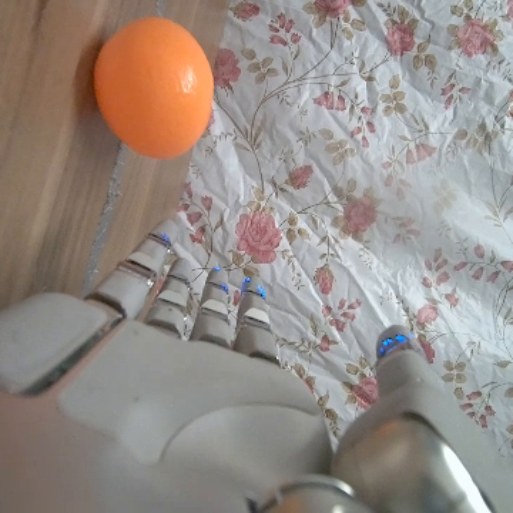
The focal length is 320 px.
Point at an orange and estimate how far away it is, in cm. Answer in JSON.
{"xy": [151, 70], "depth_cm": 18.0}
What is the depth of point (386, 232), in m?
0.54
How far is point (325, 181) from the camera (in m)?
0.53
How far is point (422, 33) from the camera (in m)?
0.52
